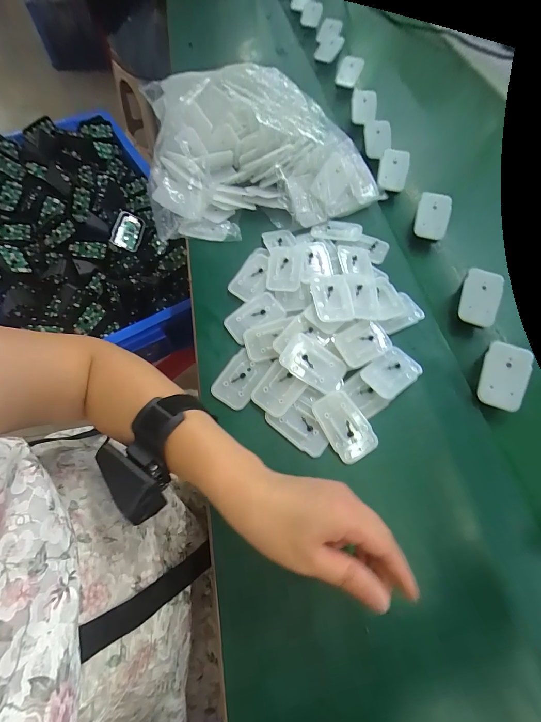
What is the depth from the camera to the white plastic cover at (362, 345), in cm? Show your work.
Edges: (340, 356), (383, 329)
Physical span across the line of sight ≈ 5.7 cm
Span in pixels = √((383 - 340)² + (356 - 329)²) = 51 px
Focal length ≈ 310 px
Distance = focal length · physical span / span in pixels = 310 · 5.7 / 51 = 34.6 cm
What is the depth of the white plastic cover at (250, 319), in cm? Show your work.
Edges: (229, 333), (277, 301)
Physical span across the line of sight ≈ 7.0 cm
Span in pixels = √((277 - 229)² + (333 - 301)²) = 58 px
Distance = focal length · physical span / span in pixels = 310 · 7.0 / 58 = 37.4 cm
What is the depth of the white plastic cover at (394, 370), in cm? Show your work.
Edges: (372, 390), (411, 357)
Physical span across the line of sight ≈ 5.6 cm
Span in pixels = √((411 - 372)² + (390 - 357)²) = 51 px
Distance = focal length · physical span / span in pixels = 310 · 5.6 / 51 = 34.0 cm
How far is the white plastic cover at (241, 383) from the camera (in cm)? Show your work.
Edges: (245, 348), (215, 398)
Physical span across the line of sight ≈ 6.4 cm
Span in pixels = √((245 - 215)² + (398 - 348)²) = 58 px
Distance = focal length · physical span / span in pixels = 310 · 6.4 / 58 = 34.2 cm
